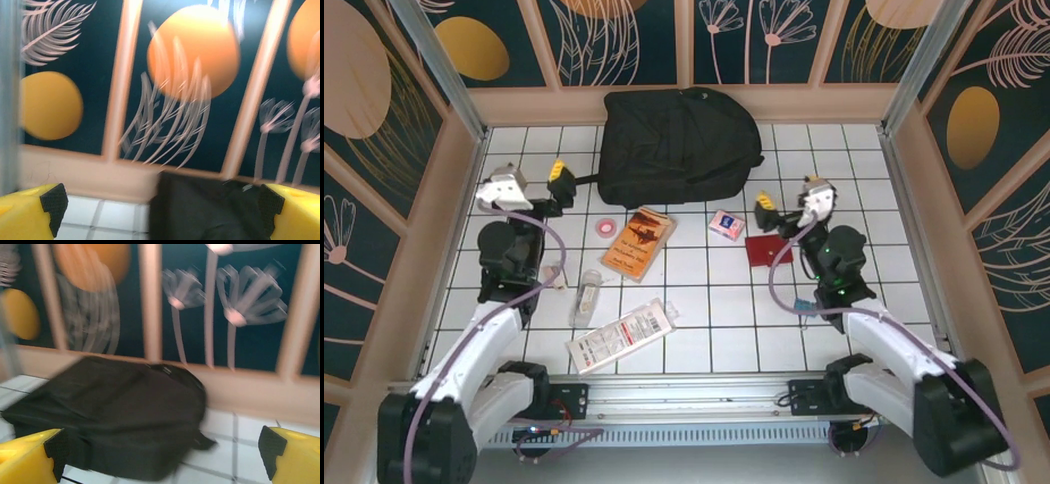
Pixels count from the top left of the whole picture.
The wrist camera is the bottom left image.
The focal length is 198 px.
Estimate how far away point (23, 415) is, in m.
0.361
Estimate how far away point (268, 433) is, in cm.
8.6
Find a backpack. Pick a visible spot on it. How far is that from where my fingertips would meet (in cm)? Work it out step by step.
Where the fingertips would meet: at (164, 439), depth: about 9.3 cm
Backpack: at (110, 429), depth: about 32.3 cm
Forward = object depth - fingertip depth = 32.3 - 9.3 = 23.0 cm
Right of the fingertips: about -8.3 cm
Down from the fingertips: about 6.9 cm
Straight-line distance = sqrt(forward^2 + right^2 + down^2) = sqrt(23.0^2 + (-8.3)^2 + 6.9^2) = 25.4 cm
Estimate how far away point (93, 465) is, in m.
0.356
